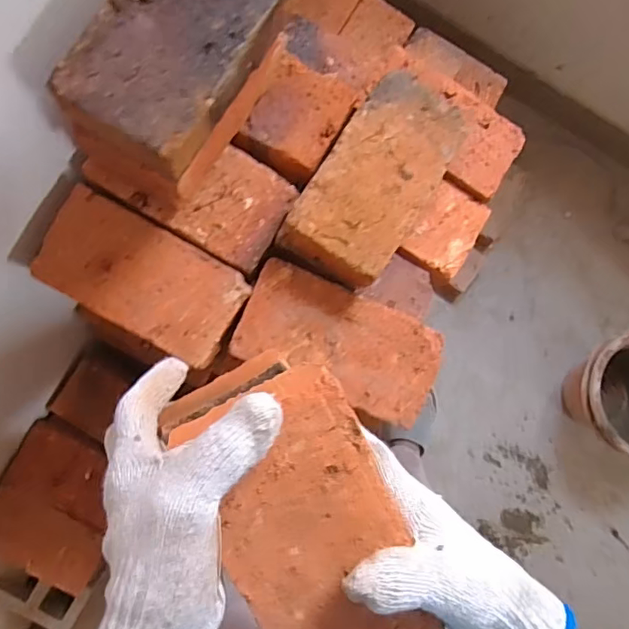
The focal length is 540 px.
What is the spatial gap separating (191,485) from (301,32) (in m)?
0.572

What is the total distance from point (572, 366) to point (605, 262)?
0.851ft

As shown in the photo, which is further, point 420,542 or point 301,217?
point 301,217

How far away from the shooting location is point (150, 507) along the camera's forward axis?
0.258 metres

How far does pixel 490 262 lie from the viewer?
3.869 ft

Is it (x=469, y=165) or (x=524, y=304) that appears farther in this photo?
(x=524, y=304)

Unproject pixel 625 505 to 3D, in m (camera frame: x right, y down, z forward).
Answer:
(0.681, 0.419, 1.176)

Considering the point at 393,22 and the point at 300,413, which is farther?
the point at 393,22

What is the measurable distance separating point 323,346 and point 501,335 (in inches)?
30.82

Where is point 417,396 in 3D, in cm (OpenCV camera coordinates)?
(9.9, 7.8, 51.3)

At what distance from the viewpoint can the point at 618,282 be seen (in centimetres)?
124.8

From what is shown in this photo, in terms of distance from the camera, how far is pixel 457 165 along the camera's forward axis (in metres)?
0.598

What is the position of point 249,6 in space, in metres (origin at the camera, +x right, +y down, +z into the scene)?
(-0.047, -0.221, 0.386)

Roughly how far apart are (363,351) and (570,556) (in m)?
0.944

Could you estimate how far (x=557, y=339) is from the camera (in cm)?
120.4

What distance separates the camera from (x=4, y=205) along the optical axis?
1.485 ft

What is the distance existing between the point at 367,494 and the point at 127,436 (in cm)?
13.7

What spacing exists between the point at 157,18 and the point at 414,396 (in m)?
0.378

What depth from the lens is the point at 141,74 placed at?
369 millimetres

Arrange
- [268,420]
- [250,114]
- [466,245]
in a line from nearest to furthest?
[268,420]
[250,114]
[466,245]

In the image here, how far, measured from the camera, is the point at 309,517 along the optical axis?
0.293m

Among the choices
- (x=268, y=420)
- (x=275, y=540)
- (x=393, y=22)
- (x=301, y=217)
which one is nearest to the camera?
(x=268, y=420)

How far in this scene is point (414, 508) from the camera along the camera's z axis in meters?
0.334
